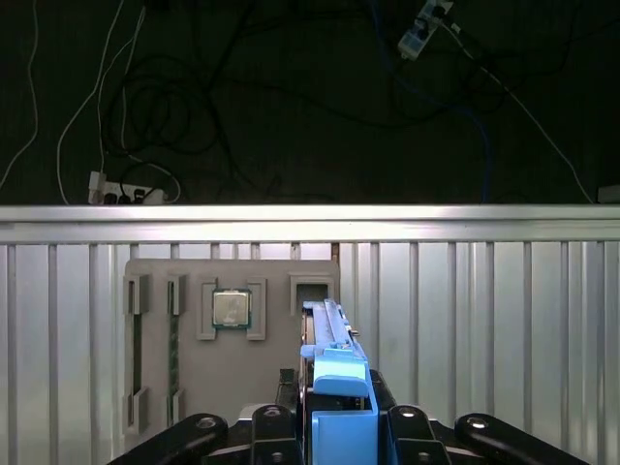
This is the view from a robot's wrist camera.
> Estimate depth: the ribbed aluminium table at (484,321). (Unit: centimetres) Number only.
38.9
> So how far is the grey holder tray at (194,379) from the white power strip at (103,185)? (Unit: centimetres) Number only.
100.3
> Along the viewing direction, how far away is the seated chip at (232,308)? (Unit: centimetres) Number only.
35.8
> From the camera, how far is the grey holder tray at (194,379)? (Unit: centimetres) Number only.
36.8
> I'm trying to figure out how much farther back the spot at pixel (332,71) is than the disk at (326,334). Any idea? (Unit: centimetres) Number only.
104.4
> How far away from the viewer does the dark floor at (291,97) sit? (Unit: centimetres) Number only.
120.9
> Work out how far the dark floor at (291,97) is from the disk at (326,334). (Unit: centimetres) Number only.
115.1
